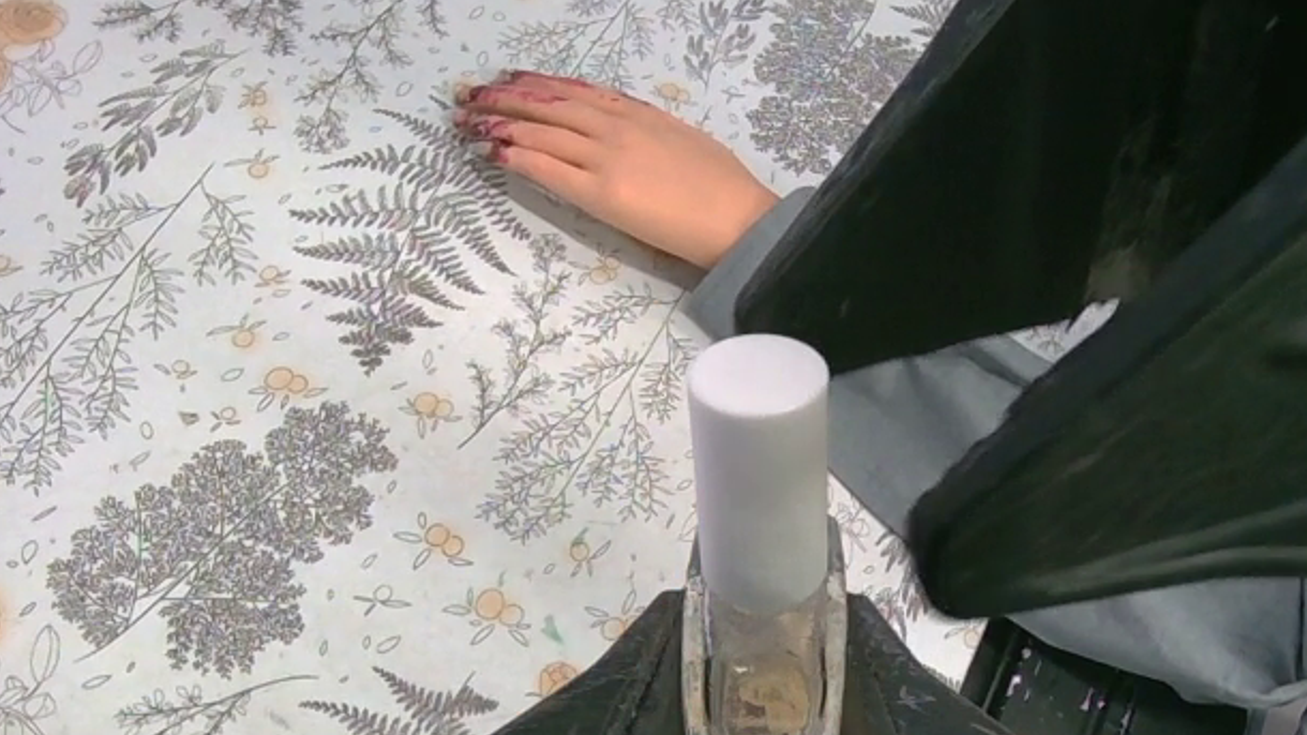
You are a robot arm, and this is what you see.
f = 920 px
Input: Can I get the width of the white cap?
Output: 15 mm
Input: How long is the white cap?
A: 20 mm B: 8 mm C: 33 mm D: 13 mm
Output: C
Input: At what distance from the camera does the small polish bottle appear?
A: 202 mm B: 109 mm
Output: B
